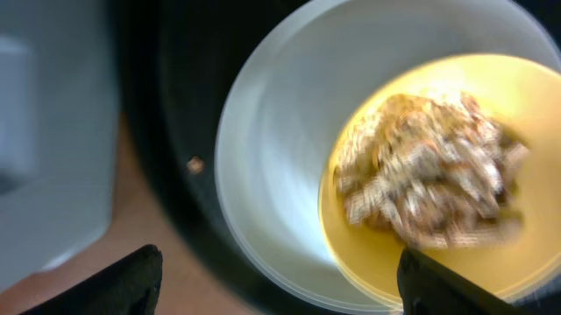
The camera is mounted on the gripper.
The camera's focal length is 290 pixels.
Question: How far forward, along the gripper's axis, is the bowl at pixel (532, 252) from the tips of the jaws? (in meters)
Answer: 0.039 m.

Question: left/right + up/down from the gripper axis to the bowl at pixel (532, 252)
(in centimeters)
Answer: Right: 12.8 cm / down: 3.2 cm.

